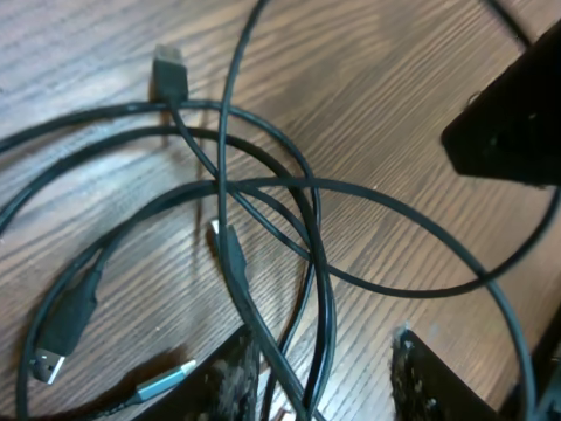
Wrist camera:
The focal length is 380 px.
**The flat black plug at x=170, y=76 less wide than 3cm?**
yep

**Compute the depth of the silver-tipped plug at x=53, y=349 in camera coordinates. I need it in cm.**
16

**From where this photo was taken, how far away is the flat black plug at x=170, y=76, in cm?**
18

